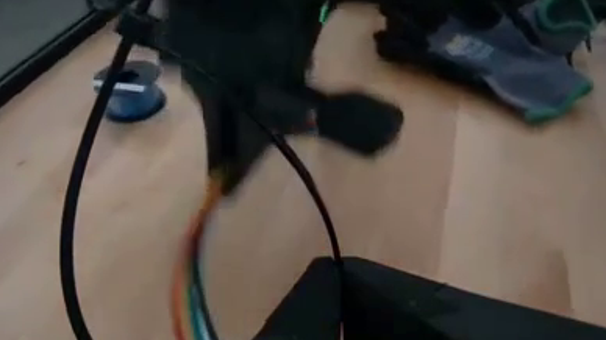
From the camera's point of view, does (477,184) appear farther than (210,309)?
Yes

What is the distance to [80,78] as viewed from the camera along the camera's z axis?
1.907 feet

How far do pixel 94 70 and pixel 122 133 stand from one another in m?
0.146

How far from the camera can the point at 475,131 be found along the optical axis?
47.0 centimetres

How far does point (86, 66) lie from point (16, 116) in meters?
0.111

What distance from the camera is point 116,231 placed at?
0.392 meters

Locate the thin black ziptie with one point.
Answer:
[328,222]

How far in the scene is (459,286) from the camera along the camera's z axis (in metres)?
0.337

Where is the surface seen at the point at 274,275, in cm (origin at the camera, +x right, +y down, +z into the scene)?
(-2.0, 7.4, 35.1)

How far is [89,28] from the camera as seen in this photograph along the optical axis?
0.669 metres

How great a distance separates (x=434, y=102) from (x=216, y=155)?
27.0 centimetres

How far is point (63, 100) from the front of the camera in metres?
0.547

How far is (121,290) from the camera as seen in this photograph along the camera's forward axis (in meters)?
0.347

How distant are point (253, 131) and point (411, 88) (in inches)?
10.47

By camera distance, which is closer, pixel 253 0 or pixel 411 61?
pixel 253 0

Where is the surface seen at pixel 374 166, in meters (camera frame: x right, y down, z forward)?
(0.061, -0.003, 0.439)

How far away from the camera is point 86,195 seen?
42.6cm

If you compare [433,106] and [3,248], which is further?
[433,106]
